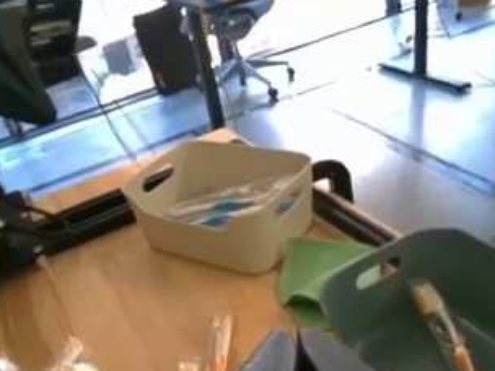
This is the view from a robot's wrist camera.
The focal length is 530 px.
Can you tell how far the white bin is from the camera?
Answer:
The depth is 26.4 in.
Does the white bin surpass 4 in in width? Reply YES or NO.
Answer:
YES
